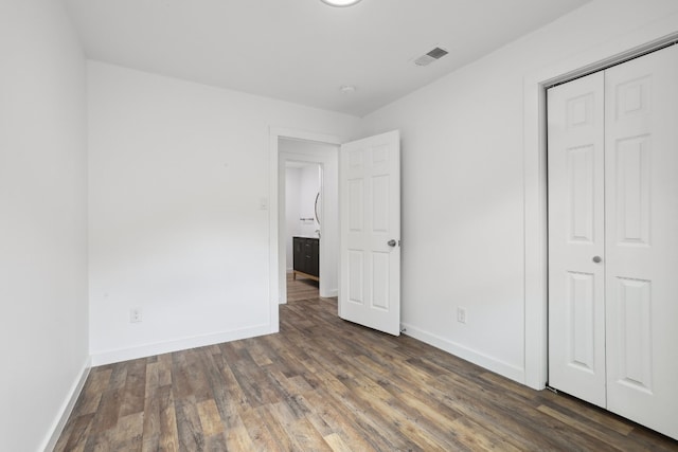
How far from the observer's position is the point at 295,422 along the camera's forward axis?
182 cm

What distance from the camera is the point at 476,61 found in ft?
8.45

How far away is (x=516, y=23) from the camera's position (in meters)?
2.11

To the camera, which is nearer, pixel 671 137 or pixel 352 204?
pixel 671 137

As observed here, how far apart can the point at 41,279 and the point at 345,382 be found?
1844 mm

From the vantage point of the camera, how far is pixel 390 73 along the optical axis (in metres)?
2.82

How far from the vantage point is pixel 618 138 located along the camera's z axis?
1.84m

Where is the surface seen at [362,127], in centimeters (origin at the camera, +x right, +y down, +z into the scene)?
(29, -120, 394)

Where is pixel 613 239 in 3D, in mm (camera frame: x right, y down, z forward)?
(1592, 80, 1872)

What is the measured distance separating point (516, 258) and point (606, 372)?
807 millimetres

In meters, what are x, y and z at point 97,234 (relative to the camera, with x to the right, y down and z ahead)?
(-1.92, 0.07, 2.58)

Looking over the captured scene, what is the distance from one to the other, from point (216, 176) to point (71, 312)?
1.53m

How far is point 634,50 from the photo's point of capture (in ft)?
5.74

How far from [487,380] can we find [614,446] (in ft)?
2.48

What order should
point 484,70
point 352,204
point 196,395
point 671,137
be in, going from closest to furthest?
1. point 671,137
2. point 196,395
3. point 484,70
4. point 352,204

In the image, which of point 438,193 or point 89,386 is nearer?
point 89,386

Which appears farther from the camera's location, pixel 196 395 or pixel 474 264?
pixel 474 264

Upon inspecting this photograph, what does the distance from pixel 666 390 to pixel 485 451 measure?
3.35 feet

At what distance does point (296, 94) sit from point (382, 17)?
4.56ft

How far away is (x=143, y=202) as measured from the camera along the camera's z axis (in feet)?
9.04

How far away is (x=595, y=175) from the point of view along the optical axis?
1.93 meters

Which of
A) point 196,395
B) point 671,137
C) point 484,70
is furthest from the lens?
point 484,70

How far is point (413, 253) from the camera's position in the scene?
3207mm
